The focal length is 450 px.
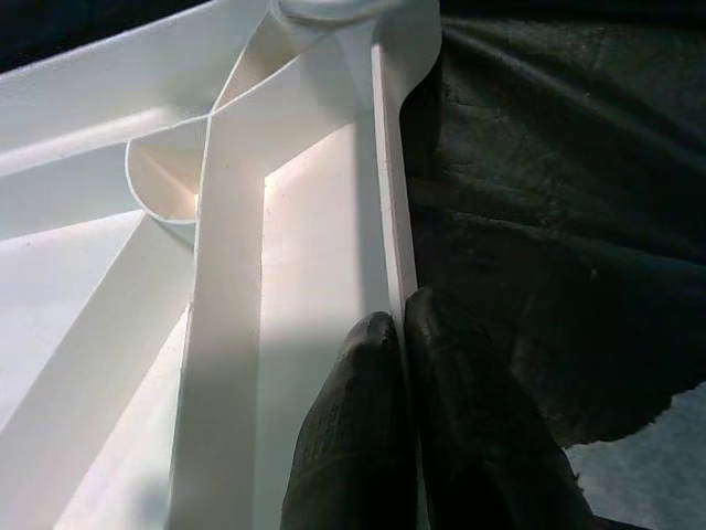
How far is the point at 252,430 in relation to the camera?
0.123 m

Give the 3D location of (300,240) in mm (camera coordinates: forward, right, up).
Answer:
(154, -20, 10)

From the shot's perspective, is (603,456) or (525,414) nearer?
(525,414)

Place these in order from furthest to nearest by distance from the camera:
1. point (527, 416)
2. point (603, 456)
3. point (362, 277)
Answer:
point (362, 277)
point (603, 456)
point (527, 416)

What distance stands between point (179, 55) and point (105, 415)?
0.147 m

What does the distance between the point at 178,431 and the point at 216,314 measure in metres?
0.038

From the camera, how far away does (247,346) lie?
0.136 metres

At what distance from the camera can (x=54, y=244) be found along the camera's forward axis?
200mm

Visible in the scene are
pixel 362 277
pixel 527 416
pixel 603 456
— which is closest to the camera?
pixel 527 416

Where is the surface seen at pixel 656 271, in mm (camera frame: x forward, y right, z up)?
(119, 81, -1)

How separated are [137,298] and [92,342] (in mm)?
20

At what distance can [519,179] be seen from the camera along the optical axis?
14.3cm

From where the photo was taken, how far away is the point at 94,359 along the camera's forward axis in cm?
14.6

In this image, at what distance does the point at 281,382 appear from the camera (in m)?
0.129

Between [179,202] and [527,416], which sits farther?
[179,202]

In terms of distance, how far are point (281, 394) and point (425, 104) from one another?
114mm

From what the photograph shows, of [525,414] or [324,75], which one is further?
[324,75]

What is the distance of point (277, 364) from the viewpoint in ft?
0.437

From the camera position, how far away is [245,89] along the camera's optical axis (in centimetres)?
16.4

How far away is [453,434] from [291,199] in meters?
0.120

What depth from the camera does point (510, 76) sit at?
159 mm

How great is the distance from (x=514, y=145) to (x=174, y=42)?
14.7 cm

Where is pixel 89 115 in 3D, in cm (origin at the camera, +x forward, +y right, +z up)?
(21.2, -12.9, 7.4)
